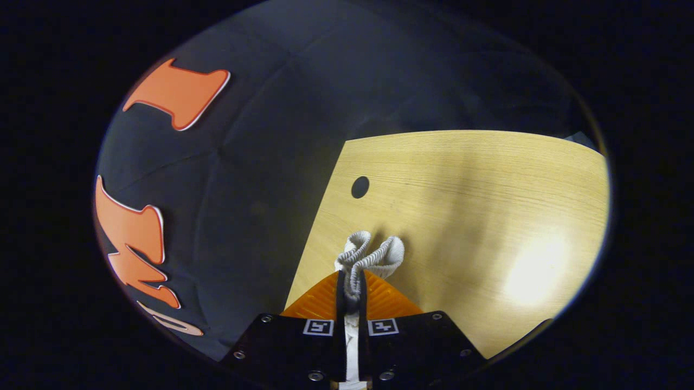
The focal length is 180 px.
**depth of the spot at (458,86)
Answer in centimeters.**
Roughly 33.2 cm from the viewpoint.

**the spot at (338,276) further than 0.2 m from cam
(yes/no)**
no

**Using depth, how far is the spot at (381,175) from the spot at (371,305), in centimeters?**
24.1 cm

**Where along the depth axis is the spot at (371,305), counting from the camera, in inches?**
3.2 in.

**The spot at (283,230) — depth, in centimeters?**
The camera is 41.8 cm from the spot at (283,230).

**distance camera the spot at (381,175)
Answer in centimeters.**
28.8 cm, roughly.

